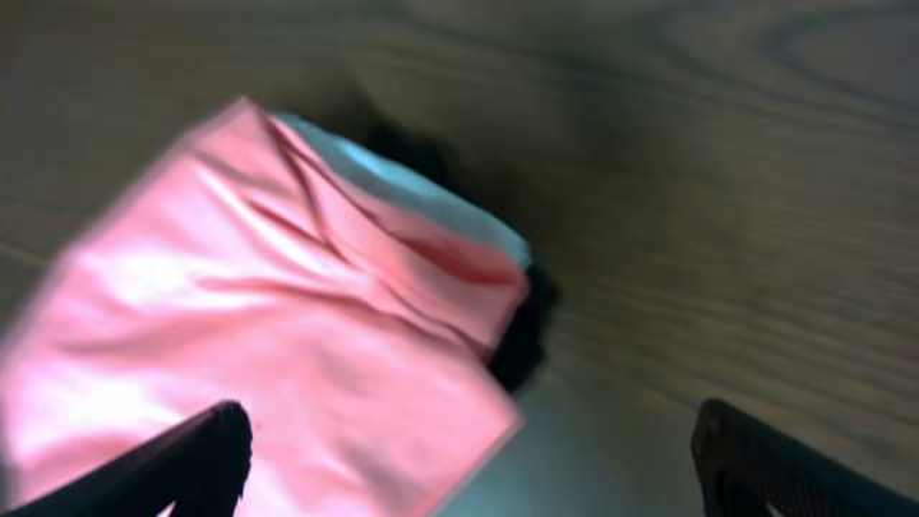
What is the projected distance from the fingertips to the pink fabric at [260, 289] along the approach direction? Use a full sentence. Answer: Ignoring sideways offset, the pink fabric at [260, 289] is ahead of the fingertips along the approach axis by 0.108 metres.
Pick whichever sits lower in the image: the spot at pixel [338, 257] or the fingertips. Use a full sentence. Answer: In the image, the fingertips appear lower than the spot at pixel [338, 257].
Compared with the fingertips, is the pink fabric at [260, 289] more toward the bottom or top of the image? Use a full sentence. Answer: The pink fabric at [260, 289] is nearer the top of the image than the fingertips.
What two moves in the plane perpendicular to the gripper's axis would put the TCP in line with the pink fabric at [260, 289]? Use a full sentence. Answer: The alignment correction needed for the pink fabric at [260, 289] in the gripper's frame is 0.089 metres to the left and 0.030 metres down.
